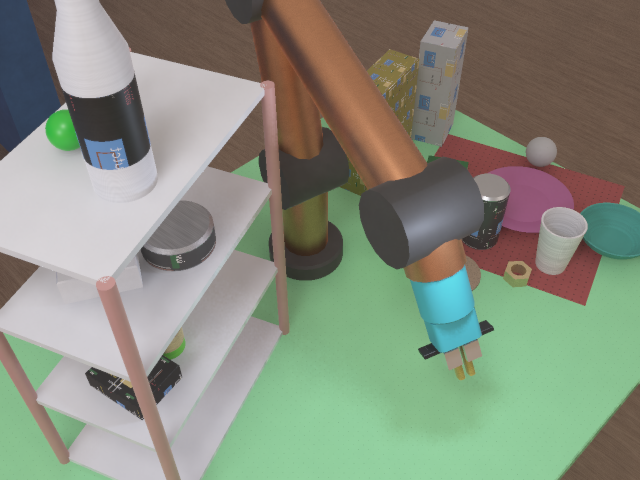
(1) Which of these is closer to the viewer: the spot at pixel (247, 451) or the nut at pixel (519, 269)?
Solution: From the camera's viewpoint, the closer of the spot at pixel (247, 451) and the nut at pixel (519, 269) is the spot at pixel (247, 451).
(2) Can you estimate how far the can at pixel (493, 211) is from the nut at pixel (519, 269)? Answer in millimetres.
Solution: The distance of the nut at pixel (519, 269) from the can at pixel (493, 211) is about 111 mm.
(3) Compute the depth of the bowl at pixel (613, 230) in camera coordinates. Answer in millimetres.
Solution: The bowl at pixel (613, 230) is at a depth of 1244 mm.
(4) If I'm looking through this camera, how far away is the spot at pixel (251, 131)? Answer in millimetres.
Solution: From the viewpoint of this photo, the spot at pixel (251, 131) is 2925 mm away.
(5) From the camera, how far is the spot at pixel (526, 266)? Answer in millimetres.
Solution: The distance from the camera to the spot at pixel (526, 266) is 1166 mm.
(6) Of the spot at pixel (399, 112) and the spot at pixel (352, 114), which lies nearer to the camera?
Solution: Of the spot at pixel (399, 112) and the spot at pixel (352, 114), the one in front from the camera's view is the spot at pixel (352, 114).
